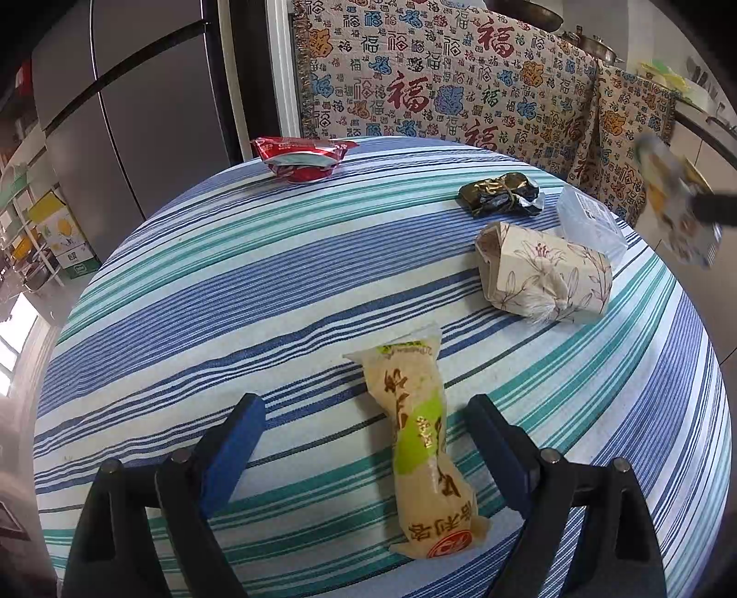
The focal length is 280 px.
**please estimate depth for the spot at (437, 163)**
The depth is 284 millimeters.

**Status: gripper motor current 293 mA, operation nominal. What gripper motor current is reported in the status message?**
The reported gripper motor current is 293 mA.

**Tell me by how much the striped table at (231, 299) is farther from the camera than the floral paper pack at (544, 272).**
My estimate is 31 millimeters.

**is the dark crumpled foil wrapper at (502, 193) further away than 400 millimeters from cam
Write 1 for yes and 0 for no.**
0

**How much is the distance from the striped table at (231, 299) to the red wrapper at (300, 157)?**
About 130 millimeters apart.

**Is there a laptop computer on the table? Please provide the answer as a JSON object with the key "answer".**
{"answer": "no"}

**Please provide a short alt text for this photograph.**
A two-fingered gripper is positioned above a striped tablecloth on which several wrappers and packages are scattered.

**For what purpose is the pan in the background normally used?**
Cooking food

